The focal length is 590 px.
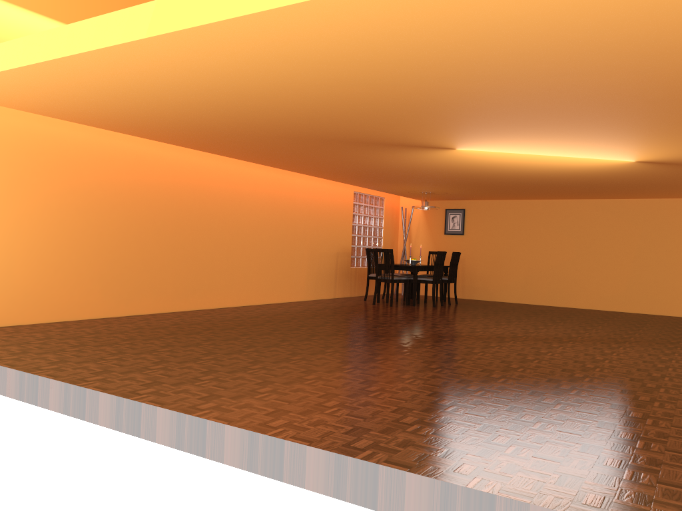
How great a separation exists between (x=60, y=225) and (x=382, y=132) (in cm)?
298

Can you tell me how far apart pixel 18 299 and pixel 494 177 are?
5.23m

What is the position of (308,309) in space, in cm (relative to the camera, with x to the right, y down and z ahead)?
(-40, 67, 738)

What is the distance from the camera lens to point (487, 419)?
2727 mm

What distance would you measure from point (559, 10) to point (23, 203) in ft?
14.7

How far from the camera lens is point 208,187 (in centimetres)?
680

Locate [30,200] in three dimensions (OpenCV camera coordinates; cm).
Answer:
(-265, -47, 504)

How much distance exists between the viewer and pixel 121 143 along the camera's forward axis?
19.0ft

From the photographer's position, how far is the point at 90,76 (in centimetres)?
348

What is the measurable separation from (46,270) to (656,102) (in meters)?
4.88

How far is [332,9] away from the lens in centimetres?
236

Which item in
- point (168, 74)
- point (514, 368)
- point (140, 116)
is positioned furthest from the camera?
point (140, 116)

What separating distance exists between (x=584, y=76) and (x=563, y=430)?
1796 mm

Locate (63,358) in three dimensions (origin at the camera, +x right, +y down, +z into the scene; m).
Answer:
(-1.74, 0.65, 3.70)

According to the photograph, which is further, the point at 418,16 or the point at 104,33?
the point at 104,33

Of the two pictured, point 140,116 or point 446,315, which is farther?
point 446,315

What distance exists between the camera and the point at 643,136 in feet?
14.7

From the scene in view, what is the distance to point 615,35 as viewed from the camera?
251cm

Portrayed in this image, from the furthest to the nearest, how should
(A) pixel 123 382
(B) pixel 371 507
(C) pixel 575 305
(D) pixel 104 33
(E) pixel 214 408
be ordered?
(C) pixel 575 305
(A) pixel 123 382
(D) pixel 104 33
(E) pixel 214 408
(B) pixel 371 507

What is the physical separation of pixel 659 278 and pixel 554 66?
22.6ft

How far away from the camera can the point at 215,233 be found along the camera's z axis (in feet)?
22.7

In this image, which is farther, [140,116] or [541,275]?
[541,275]

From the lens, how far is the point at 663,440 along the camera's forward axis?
2.53 metres
